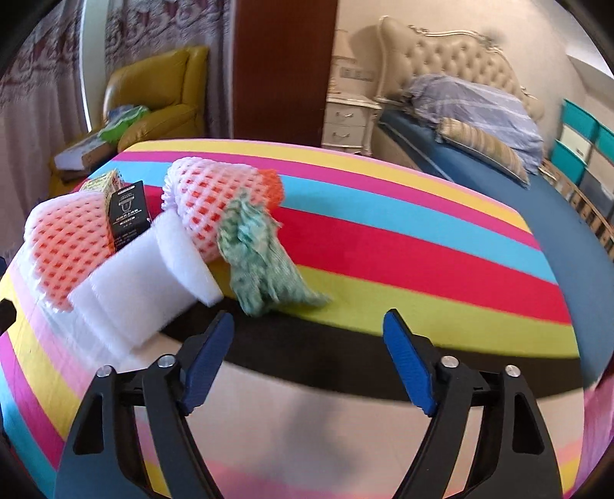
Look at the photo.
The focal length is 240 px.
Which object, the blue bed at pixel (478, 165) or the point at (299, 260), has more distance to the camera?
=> the blue bed at pixel (478, 165)
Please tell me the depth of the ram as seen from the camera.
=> I can't see the ram here.
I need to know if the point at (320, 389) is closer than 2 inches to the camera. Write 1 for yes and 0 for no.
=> 0
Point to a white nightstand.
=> (347, 119)
